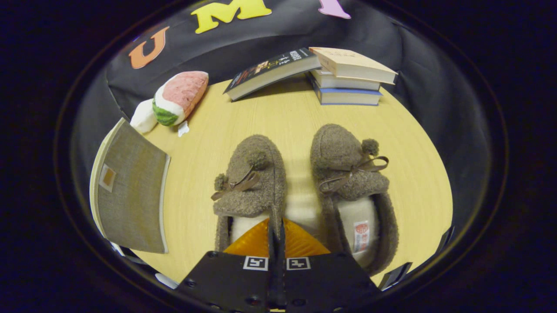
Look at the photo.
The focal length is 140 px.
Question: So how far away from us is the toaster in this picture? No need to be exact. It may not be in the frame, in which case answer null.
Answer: null

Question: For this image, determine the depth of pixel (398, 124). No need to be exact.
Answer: approx. 24 centimetres

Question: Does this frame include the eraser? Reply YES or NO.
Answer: NO

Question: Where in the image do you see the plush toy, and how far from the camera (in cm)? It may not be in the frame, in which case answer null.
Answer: (180, 98), 28 centimetres

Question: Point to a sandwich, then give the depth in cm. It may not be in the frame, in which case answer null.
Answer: null

